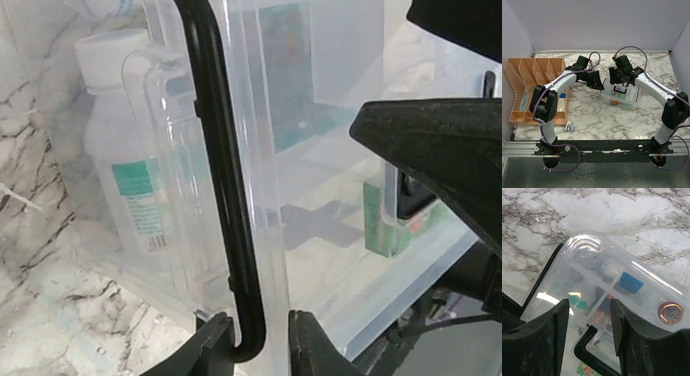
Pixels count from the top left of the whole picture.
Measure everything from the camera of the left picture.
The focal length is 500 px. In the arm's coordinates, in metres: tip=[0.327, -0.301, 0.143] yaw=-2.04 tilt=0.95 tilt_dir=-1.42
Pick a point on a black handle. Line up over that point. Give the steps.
Black handle: pixel (210, 116)
Spot straight below the gripper: (260, 321)
Error right in the image: about -0.021 m
Error up in the image: about 0.062 m
Image right, in the arm's axes = (cos(yaw), sin(yaw)) = (cos(-2.04), sin(-2.04)) = (-0.452, -0.892)
Image up, in the arm's axes = (-sin(yaw), cos(yaw)) = (0.892, -0.452)
Move = error right * image right + error up * image up = -0.021 * (-0.452, -0.892) + 0.062 * (0.892, -0.452) = (0.065, -0.009) m
Goal = tip + move = (0.327, -0.301) + (0.065, -0.009) = (0.392, -0.310) m
Distance to move = sqrt(0.065^2 + (-0.009)^2) = 0.066 m
Lined up before moving (within 0.02 m)? 0.066 >= 0.02, so no
